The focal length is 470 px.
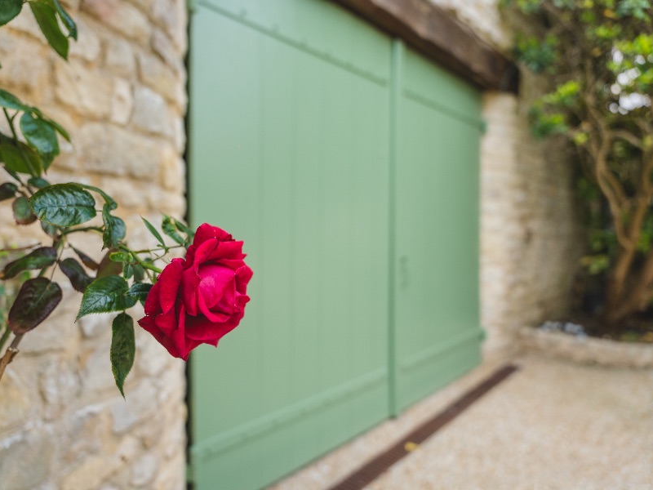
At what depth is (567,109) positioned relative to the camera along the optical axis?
4.00 metres

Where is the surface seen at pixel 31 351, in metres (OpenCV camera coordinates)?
(-0.75, 0.27, 1.18)

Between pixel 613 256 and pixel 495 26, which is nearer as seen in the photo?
pixel 495 26

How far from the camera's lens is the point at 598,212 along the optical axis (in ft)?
15.8

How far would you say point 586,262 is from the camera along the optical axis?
469 centimetres

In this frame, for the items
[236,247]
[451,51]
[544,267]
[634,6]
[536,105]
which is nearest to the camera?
[236,247]

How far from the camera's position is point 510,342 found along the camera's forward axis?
159 inches

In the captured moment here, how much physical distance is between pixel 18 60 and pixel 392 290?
218cm

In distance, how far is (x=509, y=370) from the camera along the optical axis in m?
3.74

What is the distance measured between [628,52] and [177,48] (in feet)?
8.49

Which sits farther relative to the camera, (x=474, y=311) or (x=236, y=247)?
(x=474, y=311)

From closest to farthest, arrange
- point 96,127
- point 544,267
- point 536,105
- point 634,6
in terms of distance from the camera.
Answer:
point 96,127 < point 634,6 < point 536,105 < point 544,267

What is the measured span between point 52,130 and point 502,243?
349 centimetres

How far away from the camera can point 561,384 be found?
3357 mm

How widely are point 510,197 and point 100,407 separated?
3.46 m

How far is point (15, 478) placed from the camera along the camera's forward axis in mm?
1134

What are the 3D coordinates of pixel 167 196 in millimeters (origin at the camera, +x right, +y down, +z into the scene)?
(-540, -165, 1585)

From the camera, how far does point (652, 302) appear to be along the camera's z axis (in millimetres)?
4370

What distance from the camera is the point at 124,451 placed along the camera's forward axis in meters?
1.41

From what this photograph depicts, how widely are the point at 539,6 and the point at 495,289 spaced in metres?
2.27

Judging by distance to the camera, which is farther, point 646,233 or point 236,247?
point 646,233

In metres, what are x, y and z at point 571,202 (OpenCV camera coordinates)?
(2.51, -0.43, 4.78)

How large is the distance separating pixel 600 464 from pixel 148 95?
236 centimetres
